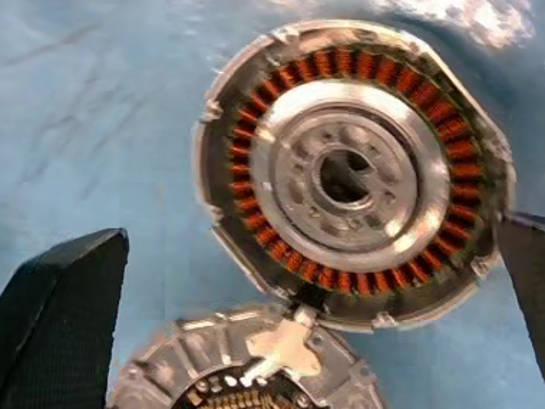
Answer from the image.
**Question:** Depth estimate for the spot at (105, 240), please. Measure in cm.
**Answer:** 9.7

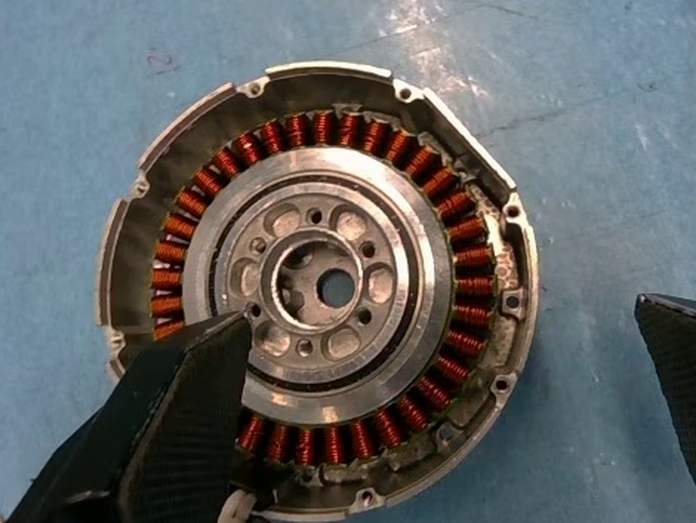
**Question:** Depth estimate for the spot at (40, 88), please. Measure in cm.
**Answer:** 19.1

